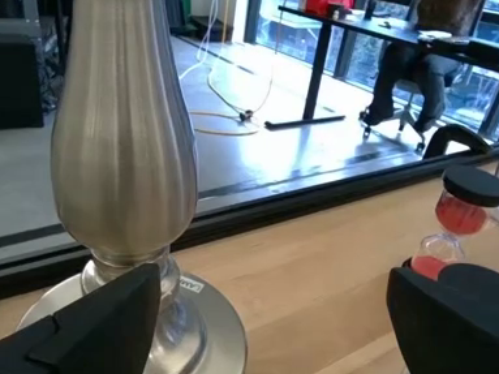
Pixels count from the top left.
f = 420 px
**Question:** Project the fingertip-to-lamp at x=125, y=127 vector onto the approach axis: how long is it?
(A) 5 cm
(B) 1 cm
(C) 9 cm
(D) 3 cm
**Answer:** (A)

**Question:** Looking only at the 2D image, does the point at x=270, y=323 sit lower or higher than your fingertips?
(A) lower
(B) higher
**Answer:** (A)

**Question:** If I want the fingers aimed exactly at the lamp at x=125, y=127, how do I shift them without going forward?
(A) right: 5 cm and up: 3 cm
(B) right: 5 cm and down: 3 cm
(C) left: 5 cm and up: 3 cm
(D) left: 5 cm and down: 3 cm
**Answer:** (C)

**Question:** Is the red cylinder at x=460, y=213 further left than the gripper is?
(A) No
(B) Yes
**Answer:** (A)

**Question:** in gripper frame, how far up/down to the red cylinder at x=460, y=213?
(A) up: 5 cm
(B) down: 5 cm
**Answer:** (B)

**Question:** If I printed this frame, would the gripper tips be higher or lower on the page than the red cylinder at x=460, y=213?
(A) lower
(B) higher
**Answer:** (A)

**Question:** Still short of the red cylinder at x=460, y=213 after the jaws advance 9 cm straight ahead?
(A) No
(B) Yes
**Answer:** (B)

